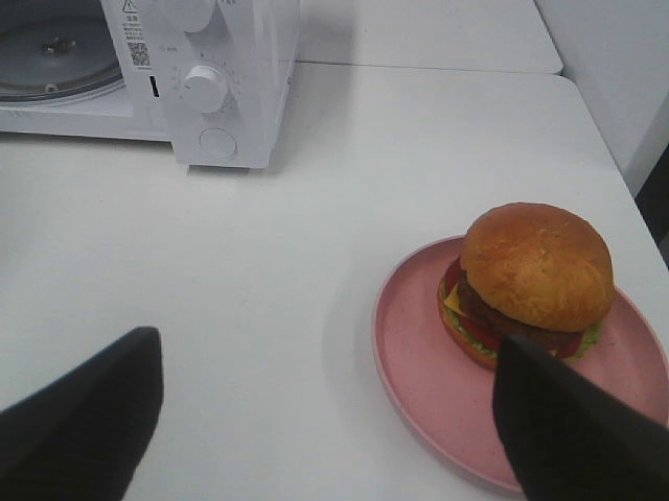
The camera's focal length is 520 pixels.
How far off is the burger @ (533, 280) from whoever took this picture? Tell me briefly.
Estimated at 326 millimeters.

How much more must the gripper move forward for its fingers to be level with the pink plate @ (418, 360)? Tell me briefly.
217 millimeters along the approach axis.

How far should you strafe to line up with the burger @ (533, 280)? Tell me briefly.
Maybe 127 millimeters right.

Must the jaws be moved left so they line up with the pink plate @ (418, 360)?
no

